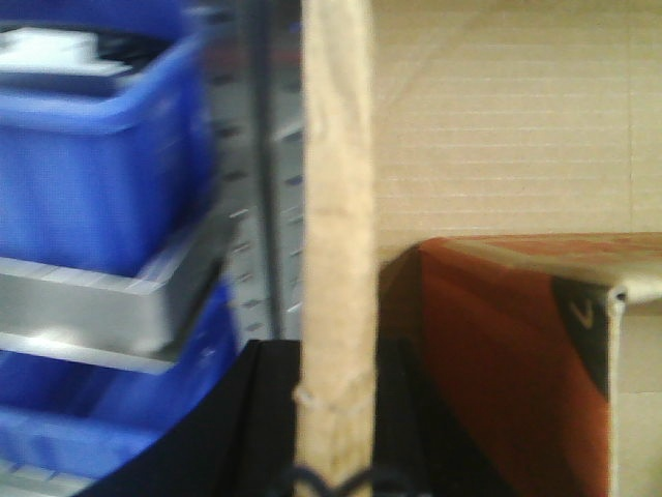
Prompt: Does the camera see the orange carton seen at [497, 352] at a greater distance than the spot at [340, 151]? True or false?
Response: True.

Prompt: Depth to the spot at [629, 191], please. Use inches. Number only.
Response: 10.3

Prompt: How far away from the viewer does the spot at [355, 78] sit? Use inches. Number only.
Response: 2.8

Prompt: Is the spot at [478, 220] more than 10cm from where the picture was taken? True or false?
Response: True.

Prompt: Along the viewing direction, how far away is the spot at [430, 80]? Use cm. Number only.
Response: 25.0

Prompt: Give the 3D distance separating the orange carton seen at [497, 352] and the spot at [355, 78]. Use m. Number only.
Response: 0.113

